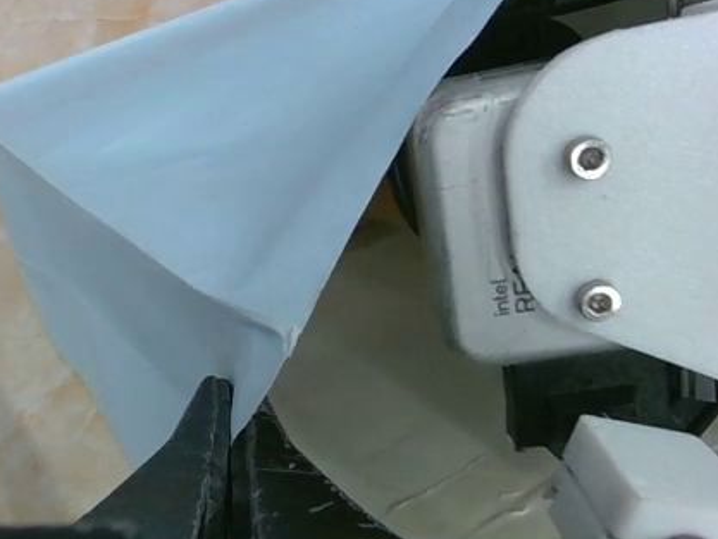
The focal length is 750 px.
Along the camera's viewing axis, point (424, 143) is 10.6 centimetres out.
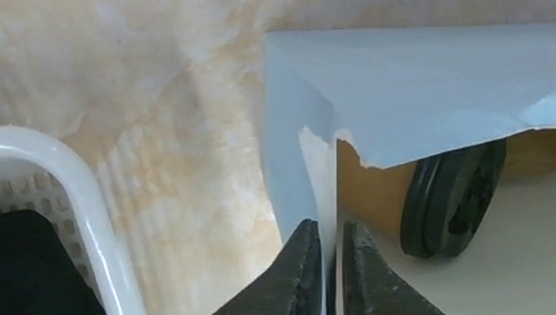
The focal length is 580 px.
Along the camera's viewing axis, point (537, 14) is 36.6 centimetres out.
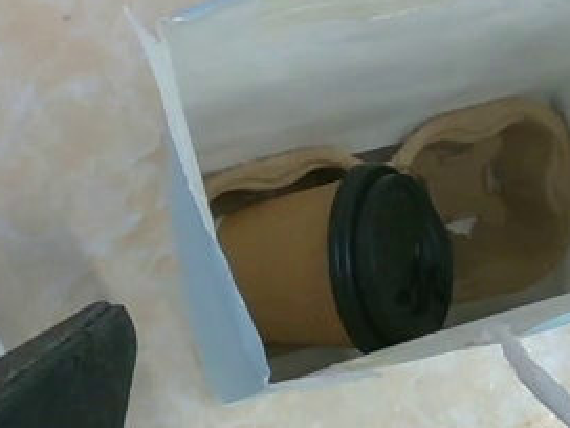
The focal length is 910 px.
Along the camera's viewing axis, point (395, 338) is 39.5 centimetres out.
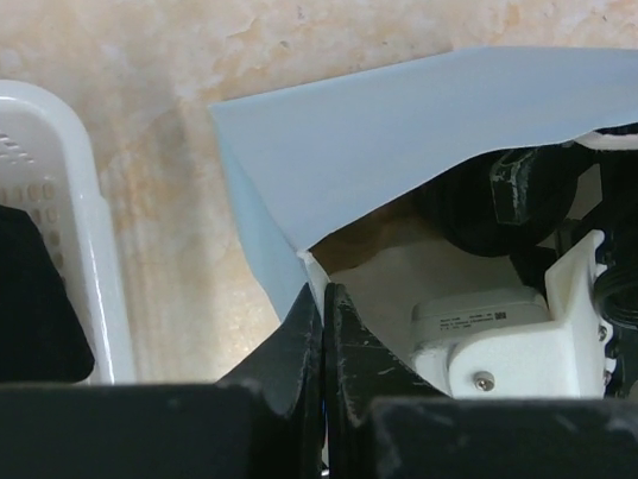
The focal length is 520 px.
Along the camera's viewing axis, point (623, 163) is 18.3 centimetres out.
